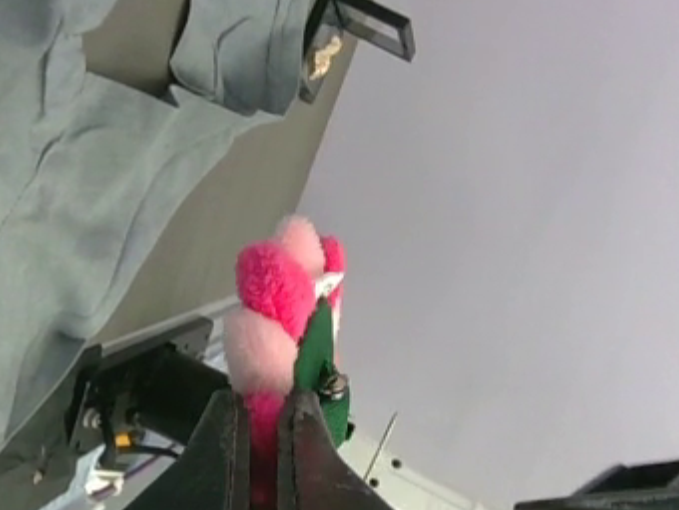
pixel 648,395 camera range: 77.0 centimeters.
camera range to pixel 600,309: 77.1 centimeters.
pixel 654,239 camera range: 75.3 centimeters.
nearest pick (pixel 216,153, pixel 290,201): Pixel 216,153.
